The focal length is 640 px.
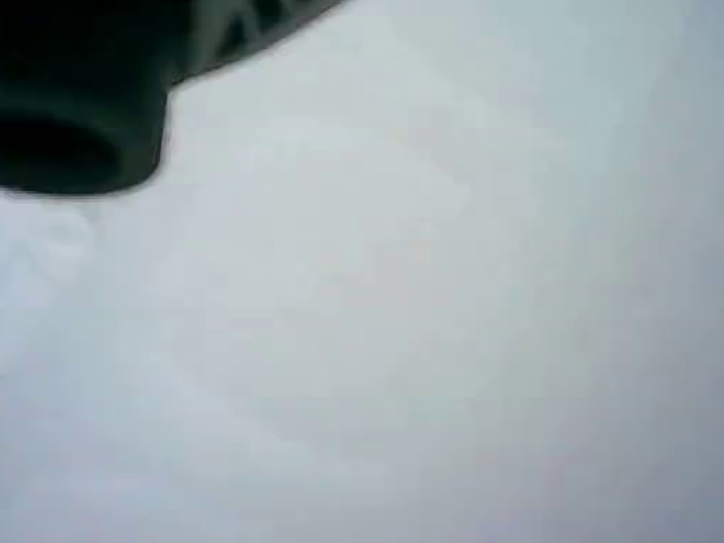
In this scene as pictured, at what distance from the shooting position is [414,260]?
25.6cm

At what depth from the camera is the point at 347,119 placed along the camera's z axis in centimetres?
24.5

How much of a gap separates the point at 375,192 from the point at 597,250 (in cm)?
9.5

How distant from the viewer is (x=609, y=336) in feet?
0.892

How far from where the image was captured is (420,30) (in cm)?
24.4

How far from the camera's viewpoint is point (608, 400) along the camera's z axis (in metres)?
0.276

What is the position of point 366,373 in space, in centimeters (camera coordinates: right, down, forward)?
(0.2, 4.2, 26.1)

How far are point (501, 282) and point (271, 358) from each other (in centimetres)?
9.8

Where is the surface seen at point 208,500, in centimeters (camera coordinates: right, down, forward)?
(-6.2, 9.3, 26.0)

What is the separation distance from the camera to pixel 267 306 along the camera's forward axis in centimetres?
25.2

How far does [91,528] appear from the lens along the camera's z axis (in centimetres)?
25.5

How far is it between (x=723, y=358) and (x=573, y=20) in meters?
0.155

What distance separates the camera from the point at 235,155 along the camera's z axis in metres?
0.242

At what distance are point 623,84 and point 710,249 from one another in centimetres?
7.8
